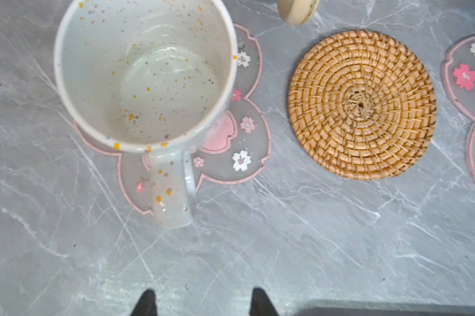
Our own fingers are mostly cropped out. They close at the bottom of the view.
Lining up the fingers on the white speckled mug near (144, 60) means moving them 1.8 inches to the left and 0.8 inches up.
From the end effector fingertips to the tan rattan coaster near (361, 104) it is 7.7 inches.
Laterally, the pink flower-shaped coaster near (245, 148) lies away from the gripper tips by 1.2 inches to the right.
The fingertips would come level with the pink flower-shaped coaster near (245, 148) after a forward move of 5.7 inches.
